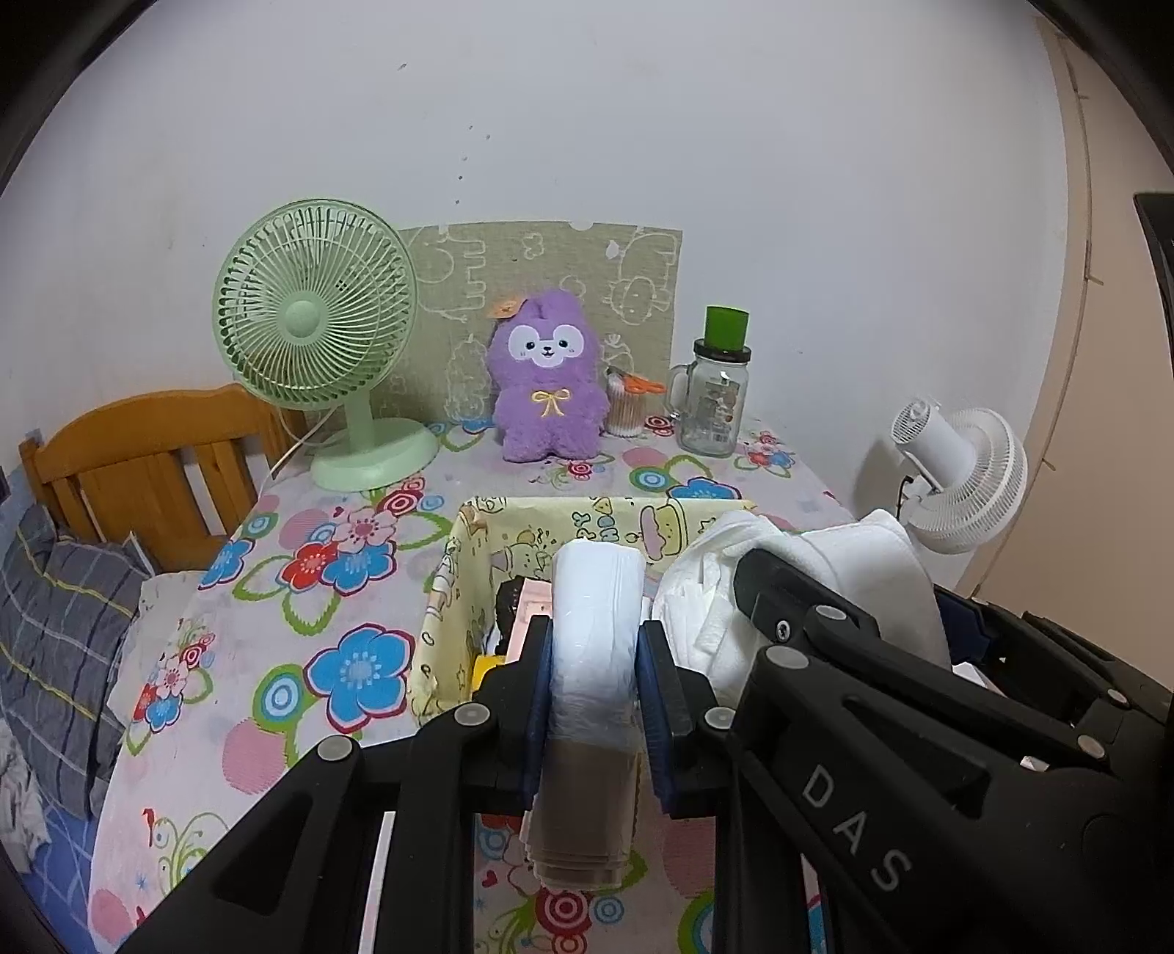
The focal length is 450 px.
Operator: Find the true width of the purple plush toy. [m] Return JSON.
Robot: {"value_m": 0.121}
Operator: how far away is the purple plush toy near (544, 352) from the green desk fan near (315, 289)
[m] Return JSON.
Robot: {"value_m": 0.271}
